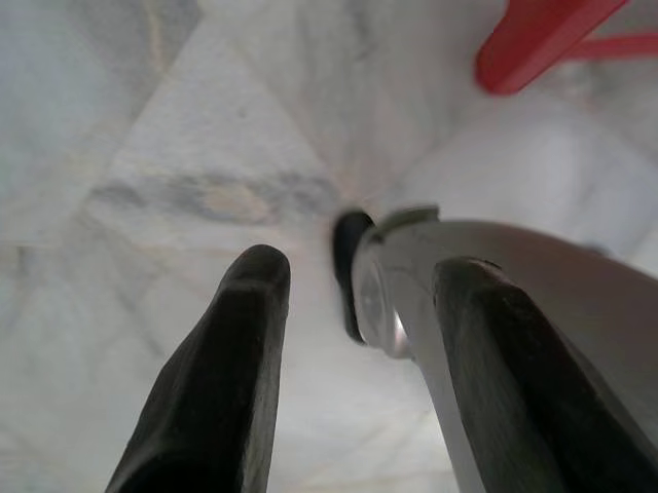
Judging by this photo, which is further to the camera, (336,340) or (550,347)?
(336,340)

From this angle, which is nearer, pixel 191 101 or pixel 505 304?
pixel 505 304

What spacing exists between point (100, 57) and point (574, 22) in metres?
0.64

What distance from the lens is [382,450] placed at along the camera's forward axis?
0.67m

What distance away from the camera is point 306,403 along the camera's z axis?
26.11 inches

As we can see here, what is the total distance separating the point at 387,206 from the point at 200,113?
0.32m

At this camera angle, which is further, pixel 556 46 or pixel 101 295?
pixel 101 295

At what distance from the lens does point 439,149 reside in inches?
24.21

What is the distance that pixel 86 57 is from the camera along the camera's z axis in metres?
0.63

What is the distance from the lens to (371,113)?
61.5cm

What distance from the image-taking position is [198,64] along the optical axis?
2.031ft

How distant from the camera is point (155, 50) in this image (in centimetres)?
62.0

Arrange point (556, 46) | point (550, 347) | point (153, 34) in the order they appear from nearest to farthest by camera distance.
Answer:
point (550, 347) → point (556, 46) → point (153, 34)

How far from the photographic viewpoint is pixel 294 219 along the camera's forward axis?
63.5 centimetres

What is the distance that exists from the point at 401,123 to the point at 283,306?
1.867ft

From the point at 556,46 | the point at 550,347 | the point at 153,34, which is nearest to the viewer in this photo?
the point at 550,347

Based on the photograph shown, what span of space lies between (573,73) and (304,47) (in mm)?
396

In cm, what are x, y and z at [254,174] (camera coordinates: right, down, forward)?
(-11.9, -11.0, 63.1)

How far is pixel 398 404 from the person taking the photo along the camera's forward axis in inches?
25.86

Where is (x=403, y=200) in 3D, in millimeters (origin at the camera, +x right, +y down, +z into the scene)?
(107, -68, 624)

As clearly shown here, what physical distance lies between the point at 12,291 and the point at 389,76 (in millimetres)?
691

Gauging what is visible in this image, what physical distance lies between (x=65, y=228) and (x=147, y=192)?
15.0 centimetres

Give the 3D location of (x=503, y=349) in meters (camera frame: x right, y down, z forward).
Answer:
(0.028, 0.017, 0.066)
